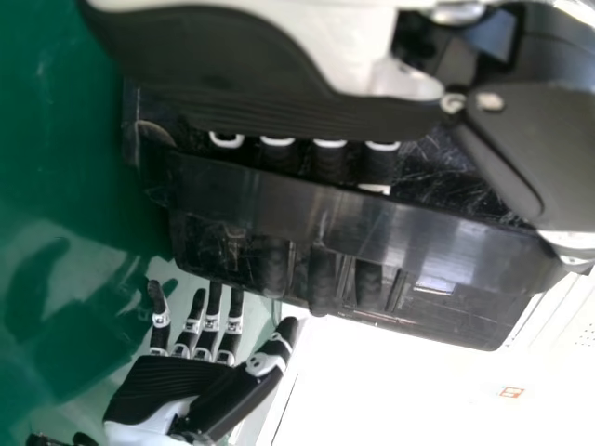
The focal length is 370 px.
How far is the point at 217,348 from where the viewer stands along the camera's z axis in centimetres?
23.4

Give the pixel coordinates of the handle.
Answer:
(280, 207)

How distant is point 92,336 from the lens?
0.193 meters

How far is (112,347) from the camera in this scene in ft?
0.702

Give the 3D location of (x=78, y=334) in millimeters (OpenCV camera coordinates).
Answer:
(-131, 70, 181)

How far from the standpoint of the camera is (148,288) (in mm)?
226

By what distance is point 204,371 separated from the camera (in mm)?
203

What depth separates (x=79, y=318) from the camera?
18.0 centimetres

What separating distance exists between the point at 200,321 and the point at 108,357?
70 millimetres

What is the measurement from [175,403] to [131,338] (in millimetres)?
80

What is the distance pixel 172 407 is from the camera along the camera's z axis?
170 mm

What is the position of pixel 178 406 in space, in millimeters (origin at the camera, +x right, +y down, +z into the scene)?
(-67, 103, 172)

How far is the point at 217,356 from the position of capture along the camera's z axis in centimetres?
22.7
